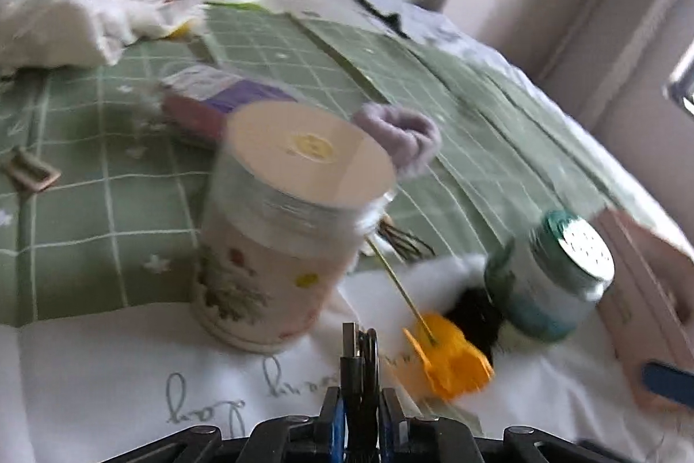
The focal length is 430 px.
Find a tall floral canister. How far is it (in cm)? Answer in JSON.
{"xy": [274, 238], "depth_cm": 15.6}
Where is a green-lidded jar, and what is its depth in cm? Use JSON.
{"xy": [551, 273], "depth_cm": 25.9}
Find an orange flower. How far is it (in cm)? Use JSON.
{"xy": [447, 359], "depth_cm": 22.7}
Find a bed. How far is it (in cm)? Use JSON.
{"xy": [67, 192], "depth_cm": 21.2}
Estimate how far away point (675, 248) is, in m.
0.42
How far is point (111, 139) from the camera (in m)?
0.25
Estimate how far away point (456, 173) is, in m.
0.41
